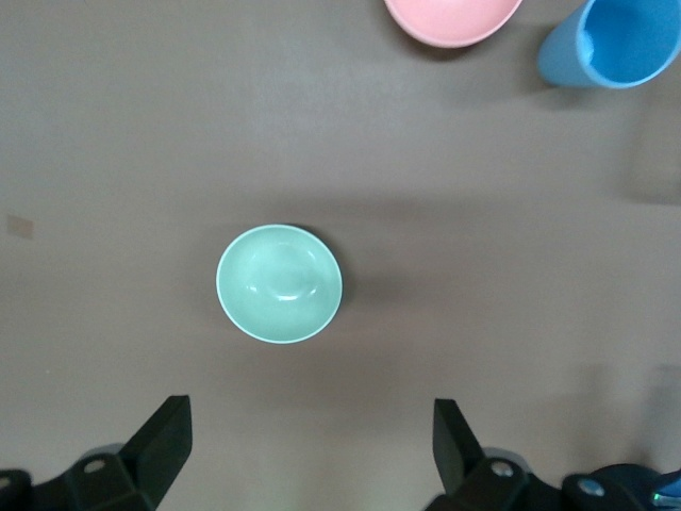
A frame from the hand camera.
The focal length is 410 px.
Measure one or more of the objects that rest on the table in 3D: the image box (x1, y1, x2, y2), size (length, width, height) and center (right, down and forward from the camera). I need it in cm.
mint green bowl: [216, 225, 343, 344]; [13.1, 12.8, 4.6]; [-6.8, 2.9, 47.2] cm

